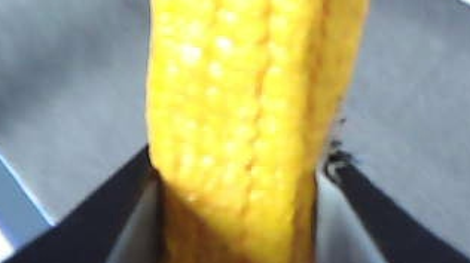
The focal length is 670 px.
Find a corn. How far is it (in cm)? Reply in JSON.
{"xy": [258, 82], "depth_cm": 10.3}
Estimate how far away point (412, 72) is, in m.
0.418
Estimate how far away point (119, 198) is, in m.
0.104
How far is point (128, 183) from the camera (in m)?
0.110
